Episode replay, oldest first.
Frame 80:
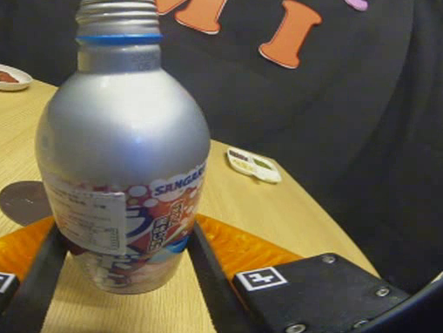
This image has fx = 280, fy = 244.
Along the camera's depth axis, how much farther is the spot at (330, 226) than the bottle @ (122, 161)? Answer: 582 mm
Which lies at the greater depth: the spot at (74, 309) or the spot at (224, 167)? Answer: the spot at (224, 167)
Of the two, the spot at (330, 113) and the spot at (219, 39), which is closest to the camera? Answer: the spot at (219, 39)
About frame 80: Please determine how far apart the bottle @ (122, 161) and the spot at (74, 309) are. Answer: 197 mm
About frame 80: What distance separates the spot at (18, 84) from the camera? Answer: 527 mm
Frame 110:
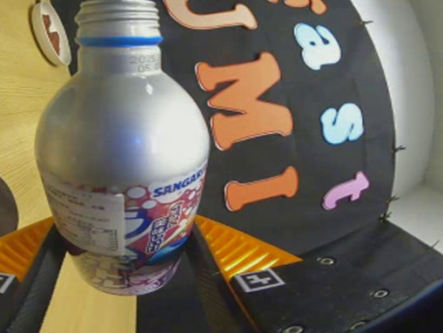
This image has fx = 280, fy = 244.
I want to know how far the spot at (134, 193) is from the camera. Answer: 90 mm
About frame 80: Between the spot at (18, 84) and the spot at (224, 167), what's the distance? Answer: 592 mm
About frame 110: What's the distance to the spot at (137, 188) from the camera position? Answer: 89 mm
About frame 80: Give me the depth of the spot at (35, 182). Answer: 296 mm
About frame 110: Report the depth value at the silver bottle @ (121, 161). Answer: 83 mm
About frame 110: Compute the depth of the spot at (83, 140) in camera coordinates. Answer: 80 mm
